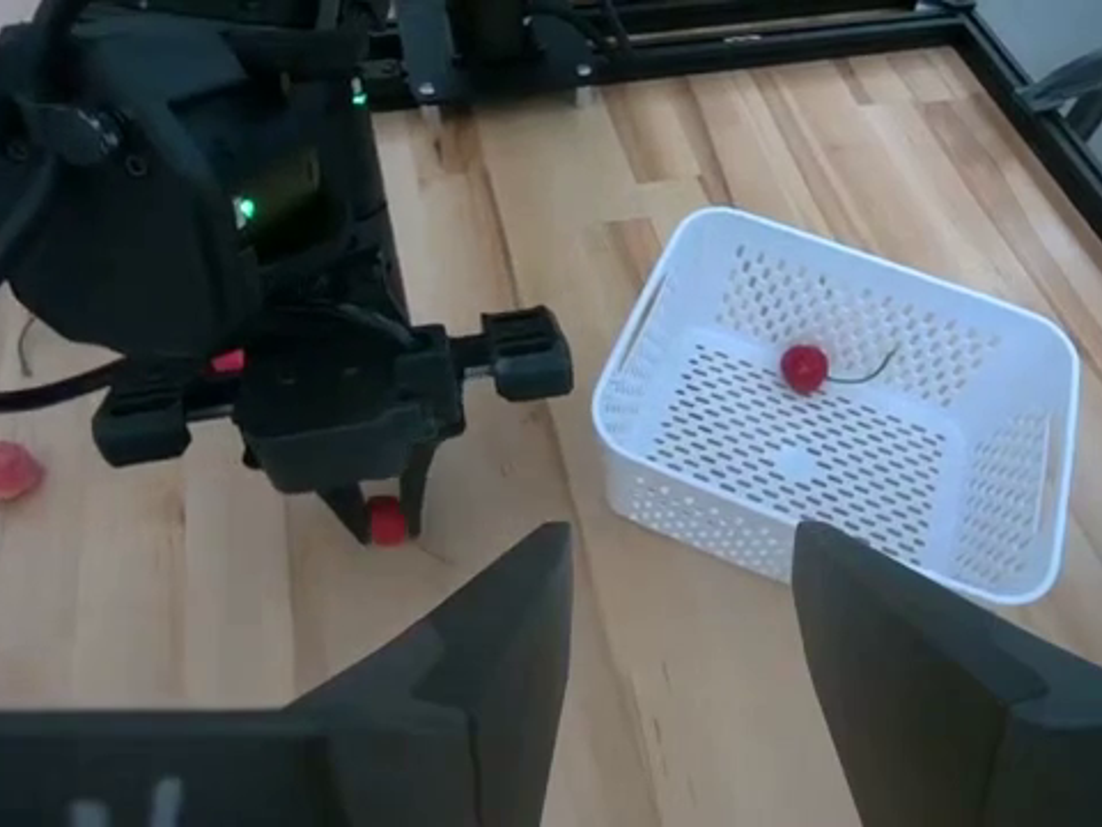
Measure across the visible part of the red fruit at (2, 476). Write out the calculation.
Actual size ≈ 2.7 cm
Edge pixels: (2, 442), (2, 499)
Apparent size = 499 - 442 = 57 px
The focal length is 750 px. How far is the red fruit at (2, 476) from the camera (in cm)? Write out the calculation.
Distance = focal length · actual size / apparent size = 750 · 2.7 / 57 = 35.5 cm
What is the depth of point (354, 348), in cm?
24.3
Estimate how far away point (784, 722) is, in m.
0.328
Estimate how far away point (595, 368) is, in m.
0.415
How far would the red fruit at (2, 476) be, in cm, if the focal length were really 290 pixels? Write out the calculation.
Distance = focal length · actual size / apparent size = 290 · 2.7 / 57 = 13.7 cm
